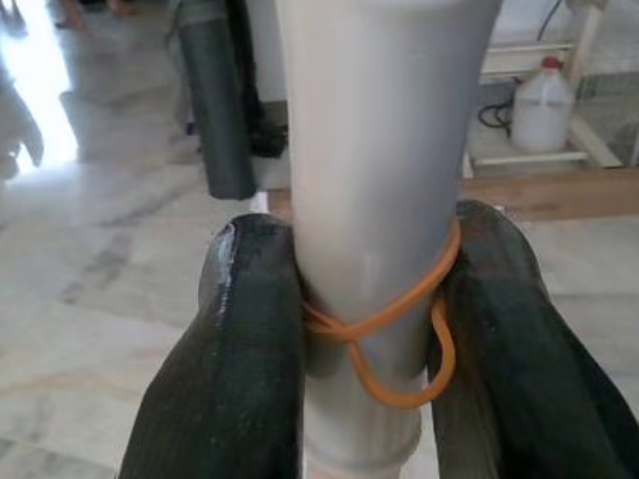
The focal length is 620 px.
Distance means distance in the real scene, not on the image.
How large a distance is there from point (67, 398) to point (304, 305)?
109.0 centimetres

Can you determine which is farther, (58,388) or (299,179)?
(58,388)

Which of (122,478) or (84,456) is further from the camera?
(84,456)

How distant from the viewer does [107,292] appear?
49.50 inches

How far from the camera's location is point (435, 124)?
64 mm

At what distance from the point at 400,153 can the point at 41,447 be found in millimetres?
1077

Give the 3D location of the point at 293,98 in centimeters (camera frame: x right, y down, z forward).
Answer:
(-0.3, -1.6, 6.7)

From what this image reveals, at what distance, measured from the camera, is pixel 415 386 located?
0.089m

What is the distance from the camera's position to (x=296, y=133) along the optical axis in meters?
0.069

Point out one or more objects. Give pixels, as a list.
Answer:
- orange rubber band (397, 305)

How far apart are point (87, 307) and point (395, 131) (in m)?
1.260

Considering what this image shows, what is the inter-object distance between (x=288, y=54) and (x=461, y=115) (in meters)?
0.020

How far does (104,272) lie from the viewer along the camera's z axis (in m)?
1.305

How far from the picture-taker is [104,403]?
1.043 meters

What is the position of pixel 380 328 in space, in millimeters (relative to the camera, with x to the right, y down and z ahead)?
(8, 11, 78)

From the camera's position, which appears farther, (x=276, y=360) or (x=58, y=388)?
(x=58, y=388)

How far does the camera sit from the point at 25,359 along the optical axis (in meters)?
1.126

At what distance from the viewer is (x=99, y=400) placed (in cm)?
104.9
